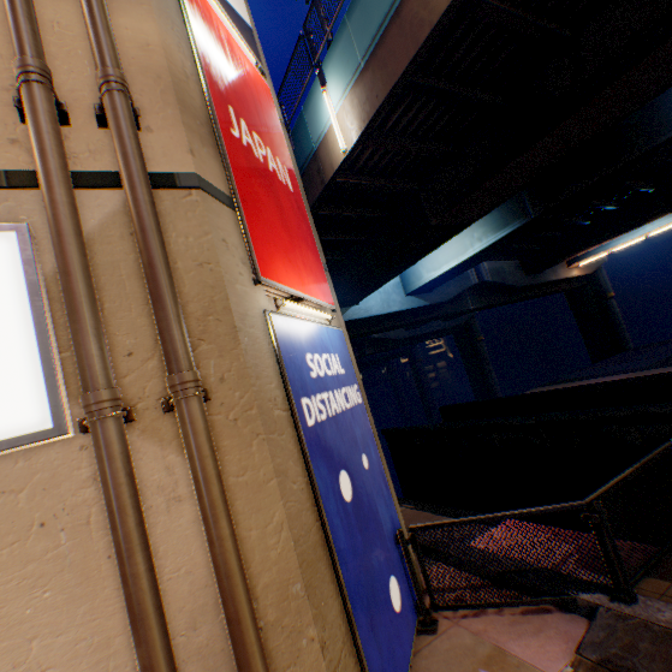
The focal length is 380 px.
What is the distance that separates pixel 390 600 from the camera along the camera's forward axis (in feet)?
15.1

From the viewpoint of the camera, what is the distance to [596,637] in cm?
417

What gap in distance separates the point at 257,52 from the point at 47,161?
6001 mm

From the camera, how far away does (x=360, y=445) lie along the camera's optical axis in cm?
542

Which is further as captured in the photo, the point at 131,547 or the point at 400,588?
the point at 400,588

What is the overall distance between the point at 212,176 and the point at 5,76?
5.56 ft

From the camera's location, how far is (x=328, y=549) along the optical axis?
3673 millimetres

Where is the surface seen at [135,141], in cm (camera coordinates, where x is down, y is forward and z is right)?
(-155, 310, -161)

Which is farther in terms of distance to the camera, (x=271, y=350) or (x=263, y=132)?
(x=263, y=132)

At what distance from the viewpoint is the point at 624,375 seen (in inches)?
776

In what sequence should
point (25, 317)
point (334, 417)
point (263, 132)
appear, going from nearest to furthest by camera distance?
point (25, 317), point (334, 417), point (263, 132)

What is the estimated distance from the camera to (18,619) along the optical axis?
2.35 meters

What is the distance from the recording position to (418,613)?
5301 millimetres

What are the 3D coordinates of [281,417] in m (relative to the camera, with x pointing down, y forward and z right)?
(0.79, 3.68, -0.52)

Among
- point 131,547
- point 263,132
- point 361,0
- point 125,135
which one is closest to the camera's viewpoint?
point 131,547

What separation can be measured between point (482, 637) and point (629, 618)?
1.67 meters

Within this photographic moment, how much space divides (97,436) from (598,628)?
17.9 ft

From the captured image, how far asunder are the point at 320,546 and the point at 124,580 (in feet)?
5.71

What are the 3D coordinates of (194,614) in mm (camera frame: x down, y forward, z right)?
(2014, 2744, -1024)

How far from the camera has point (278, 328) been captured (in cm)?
410

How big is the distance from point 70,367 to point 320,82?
1051cm

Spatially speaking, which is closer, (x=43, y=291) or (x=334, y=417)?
(x=43, y=291)

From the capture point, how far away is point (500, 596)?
201 inches
